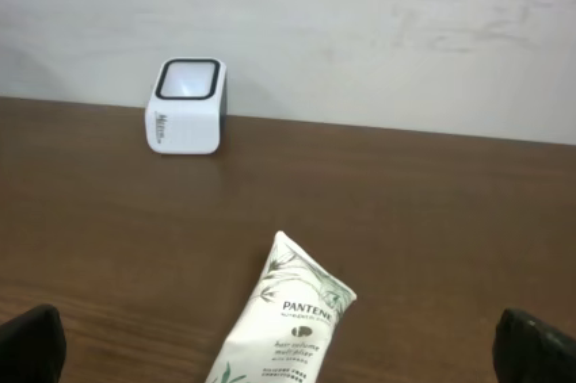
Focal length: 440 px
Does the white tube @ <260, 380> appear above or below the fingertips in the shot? below
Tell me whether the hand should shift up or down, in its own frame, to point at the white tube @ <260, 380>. down
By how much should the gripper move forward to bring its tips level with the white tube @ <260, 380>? 0.093 m
